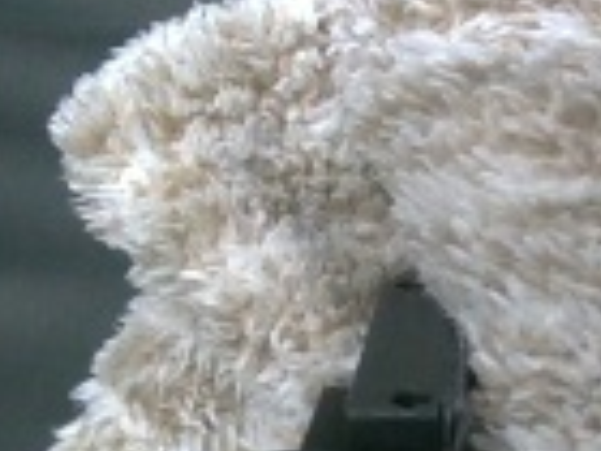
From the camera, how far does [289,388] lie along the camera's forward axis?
129mm

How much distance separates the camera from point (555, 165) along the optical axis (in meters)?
0.109

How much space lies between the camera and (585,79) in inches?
4.37

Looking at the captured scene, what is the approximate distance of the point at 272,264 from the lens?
0.141 meters

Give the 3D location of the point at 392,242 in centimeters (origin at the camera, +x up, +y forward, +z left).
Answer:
(-0.2, 12.9, -1.3)

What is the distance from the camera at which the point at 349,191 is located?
136 millimetres

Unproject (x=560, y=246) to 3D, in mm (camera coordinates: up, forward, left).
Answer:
(-2, 102, -29)

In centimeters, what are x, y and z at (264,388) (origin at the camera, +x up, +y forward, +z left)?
(-2.2, 13.0, 0.5)

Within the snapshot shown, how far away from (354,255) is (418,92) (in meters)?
0.026

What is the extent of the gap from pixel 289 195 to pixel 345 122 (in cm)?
1.5

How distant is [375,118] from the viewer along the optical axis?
129mm

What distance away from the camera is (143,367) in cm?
14.1

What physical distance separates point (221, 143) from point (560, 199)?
0.063 meters

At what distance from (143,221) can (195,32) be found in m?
0.033

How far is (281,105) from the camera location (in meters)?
0.149

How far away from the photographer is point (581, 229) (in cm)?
10.3

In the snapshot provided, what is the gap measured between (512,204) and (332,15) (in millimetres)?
55
